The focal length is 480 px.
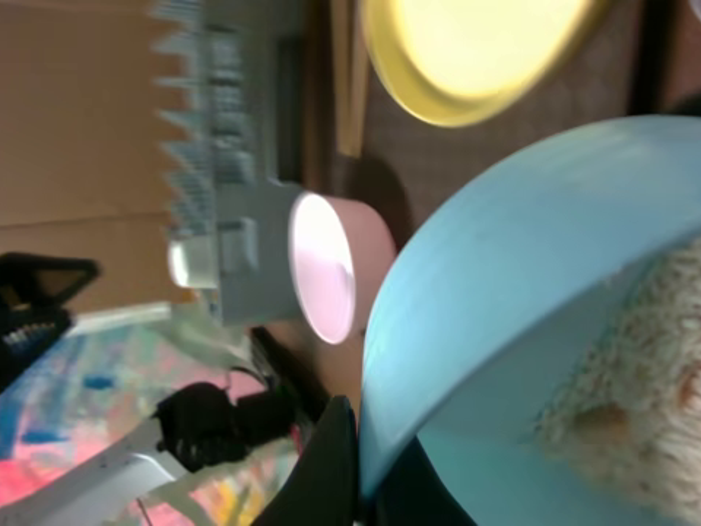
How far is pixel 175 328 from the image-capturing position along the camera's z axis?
113.3 centimetres

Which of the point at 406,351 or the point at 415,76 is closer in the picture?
the point at 406,351

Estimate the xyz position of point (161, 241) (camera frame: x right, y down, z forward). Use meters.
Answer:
(-0.404, -0.045, 1.015)

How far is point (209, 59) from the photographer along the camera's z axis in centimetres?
43.8

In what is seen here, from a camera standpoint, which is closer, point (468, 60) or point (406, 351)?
point (406, 351)

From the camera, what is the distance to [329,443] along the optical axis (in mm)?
75

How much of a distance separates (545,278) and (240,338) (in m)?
1.20

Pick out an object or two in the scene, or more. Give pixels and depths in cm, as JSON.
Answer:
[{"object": "bowl", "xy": [532, 250], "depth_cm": 7.2}]

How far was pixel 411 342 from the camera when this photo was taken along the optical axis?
0.259 ft

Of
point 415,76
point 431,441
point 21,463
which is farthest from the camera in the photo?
point 21,463

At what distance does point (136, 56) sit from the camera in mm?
901

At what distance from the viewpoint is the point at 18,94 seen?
83.2 cm

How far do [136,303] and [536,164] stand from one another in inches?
41.81

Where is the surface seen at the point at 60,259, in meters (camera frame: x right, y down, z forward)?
(-0.257, -0.003, 0.420)

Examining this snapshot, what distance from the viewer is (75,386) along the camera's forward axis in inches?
41.86

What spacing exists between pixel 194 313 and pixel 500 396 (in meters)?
1.09

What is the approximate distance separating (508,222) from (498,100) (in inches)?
7.11

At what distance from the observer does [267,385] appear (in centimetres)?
65.8
